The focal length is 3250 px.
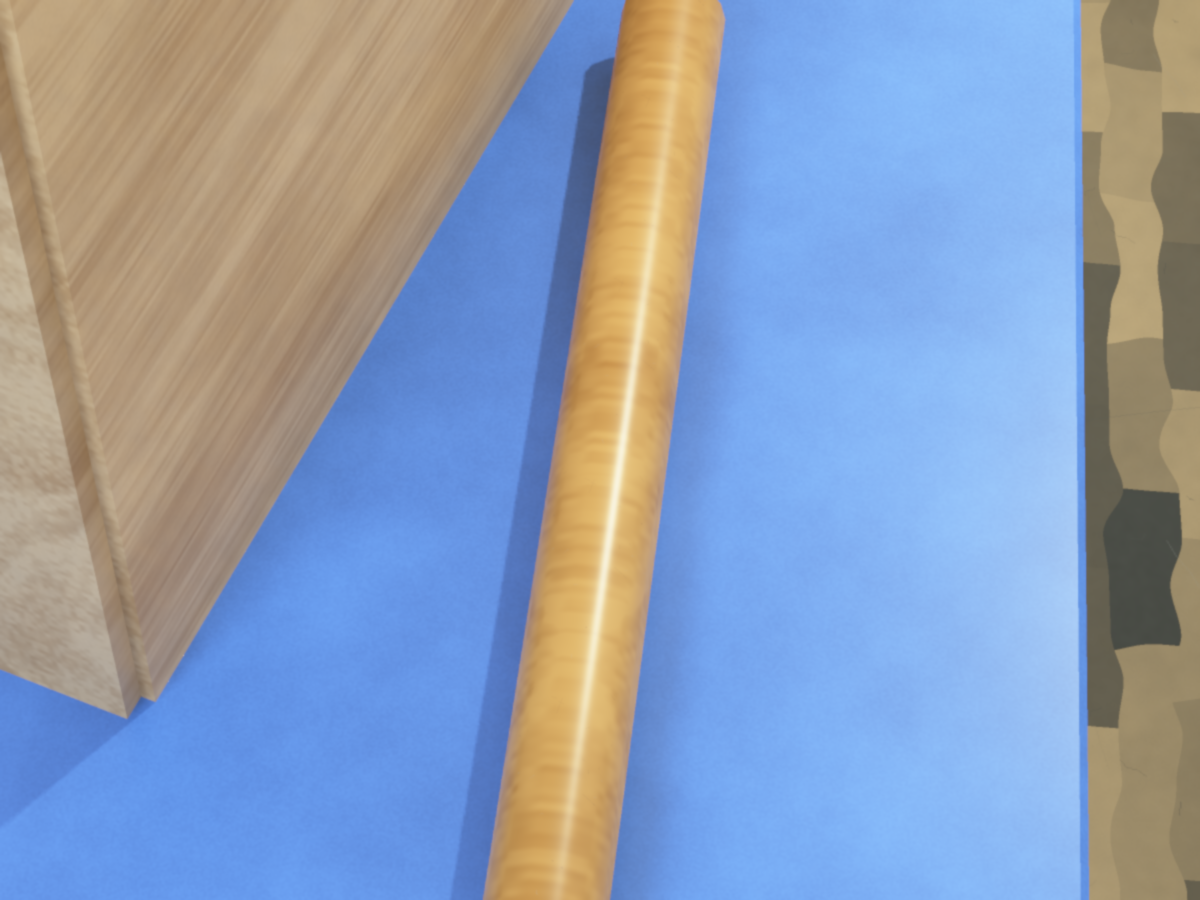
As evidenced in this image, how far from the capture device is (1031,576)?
2.311 feet

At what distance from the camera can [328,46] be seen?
0.651 m

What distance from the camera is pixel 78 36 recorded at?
1.768 ft

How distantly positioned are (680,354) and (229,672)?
0.122m

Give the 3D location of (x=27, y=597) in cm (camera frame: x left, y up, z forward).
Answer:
(11.6, -3.0, 65.8)

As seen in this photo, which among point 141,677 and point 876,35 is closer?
point 141,677

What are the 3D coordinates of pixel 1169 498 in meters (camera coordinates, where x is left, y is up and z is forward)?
(-0.299, -0.025, 1.704)

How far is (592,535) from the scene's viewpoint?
67.9 cm

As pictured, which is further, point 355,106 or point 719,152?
point 719,152

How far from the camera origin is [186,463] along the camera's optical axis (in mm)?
654

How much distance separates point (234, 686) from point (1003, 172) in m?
0.224

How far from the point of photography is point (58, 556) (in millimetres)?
638

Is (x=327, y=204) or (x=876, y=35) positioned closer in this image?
(x=327, y=204)

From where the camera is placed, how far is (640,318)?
71.3cm

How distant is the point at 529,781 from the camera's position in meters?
0.647

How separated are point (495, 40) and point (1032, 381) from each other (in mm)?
147

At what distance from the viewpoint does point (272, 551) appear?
0.707m

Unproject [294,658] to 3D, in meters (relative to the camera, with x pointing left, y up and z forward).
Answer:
(0.065, -0.044, 0.691)

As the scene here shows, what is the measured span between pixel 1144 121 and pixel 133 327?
1323 mm

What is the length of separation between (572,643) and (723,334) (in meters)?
0.108

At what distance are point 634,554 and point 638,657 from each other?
0.073ft
